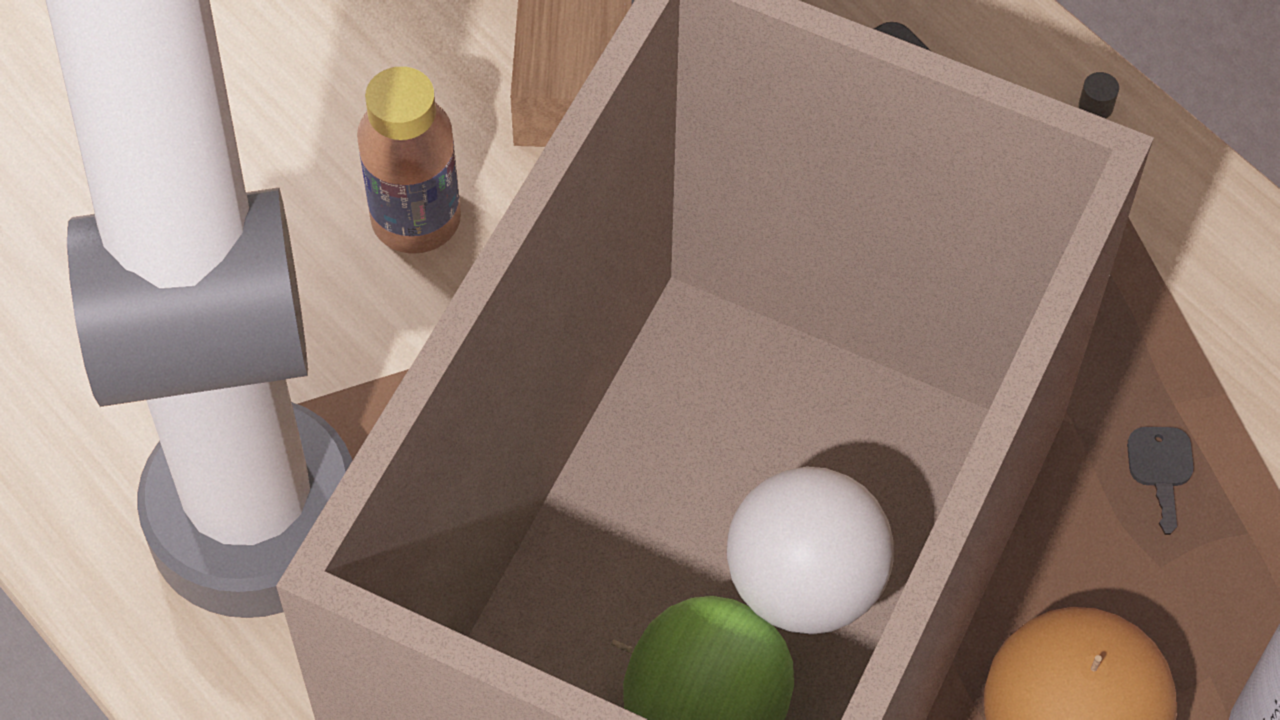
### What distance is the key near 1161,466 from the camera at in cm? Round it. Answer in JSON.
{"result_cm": 111}

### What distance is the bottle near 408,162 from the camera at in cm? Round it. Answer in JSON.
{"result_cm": 110}

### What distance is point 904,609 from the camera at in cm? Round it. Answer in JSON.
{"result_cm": 83}

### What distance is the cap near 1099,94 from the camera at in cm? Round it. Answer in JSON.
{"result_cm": 119}

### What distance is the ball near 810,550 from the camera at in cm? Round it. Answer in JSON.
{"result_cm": 98}

